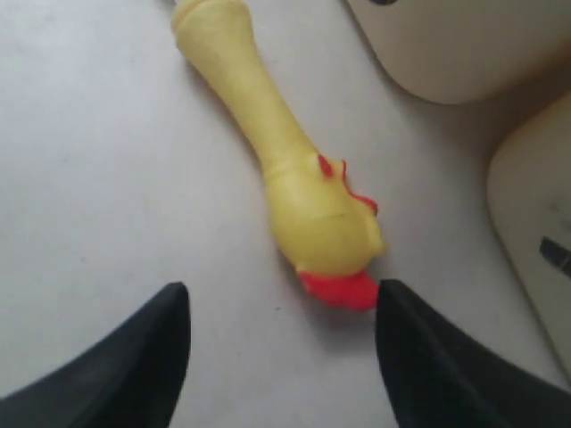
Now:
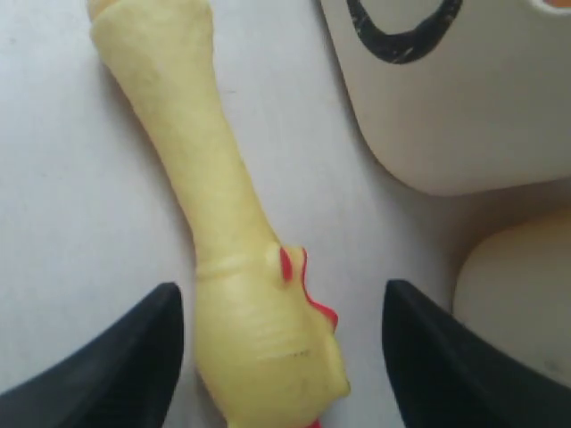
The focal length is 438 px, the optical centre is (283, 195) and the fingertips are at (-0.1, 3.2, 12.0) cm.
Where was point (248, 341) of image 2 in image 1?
[300, 210]
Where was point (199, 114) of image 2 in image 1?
[248, 75]
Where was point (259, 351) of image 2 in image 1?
[308, 215]
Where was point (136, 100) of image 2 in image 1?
[208, 76]
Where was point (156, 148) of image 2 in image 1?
[226, 105]
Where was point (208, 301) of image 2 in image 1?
[272, 192]
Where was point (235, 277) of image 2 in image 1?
[287, 175]
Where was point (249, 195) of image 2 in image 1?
[291, 123]
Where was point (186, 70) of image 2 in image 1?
[235, 49]
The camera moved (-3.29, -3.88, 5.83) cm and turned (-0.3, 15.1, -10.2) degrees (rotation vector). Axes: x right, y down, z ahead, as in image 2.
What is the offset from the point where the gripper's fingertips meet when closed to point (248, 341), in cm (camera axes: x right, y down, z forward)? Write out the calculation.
In image 1: (300, 210)
Lens distortion: small
With the camera's turn undone = (300, 210) rotated by (0.3, -15.1, 10.2) degrees = (181, 200)
Parallax in y = 200 - 341 = -141 px
Pixels from centre = 200 - 195 = 5 px
Depth = (focal length * move down - pixels from centre * move ahead) / parallax = (438 * (-3.88) - 5 * 5.83) / (-141) = (-1699.44 - 29.15) / (-141) = -1728.59 / (-141) = 12.3 cm
Right of the camera = (x - centre x) * depth / focal length = (248 - 283) * 12.3 / 438 = -1.0 cm
Down from the camera = (y - centre y) * depth / focal length = (341 - 195) * 12.3 / 438 = 4.1 cm
Offset = (right, down, depth) - fingertips = (-1.0, 4.1, 12.3) - (-0.1, 3.2, 12.0) = (-0.9, 0.9, 0.3) cm
If I closed now, would that point be between the fingertips? yes
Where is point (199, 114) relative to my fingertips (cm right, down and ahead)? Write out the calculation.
In image 1: (248, 75)
Lens distortion: small
With the camera's turn undone = (248, 75) rotated by (0.3, -15.1, 10.2) degrees = (151, 51)
Parallax in y = 51 - 114 = -63 px
Pixels from centre = 51 - 195 = -144 px
Depth = (focal length * move down - pixels from centre * move ahead) / parallax = (438 * (-3.88) - (-144) * 5.83) / (-63) = (-1699.44 - (-839.52)) / (-63) = -859.92 / (-63) = 13.6 cm
Right of the camera = (x - centre x) * depth / focal length = (199 - 283) * 13.6 / 438 = -2.6 cm
Down from the camera = (y - centre y) * depth / focal length = (114 - 195) * 13.6 / 438 = -2.5 cm
Offset = (right, down, depth) - fingertips = (-2.6, -2.5, 13.6) - (-0.1, 3.2, 12.0) = (-2.5, -5.7, 1.6) cm
If I closed now, would that point be between the fingertips? no
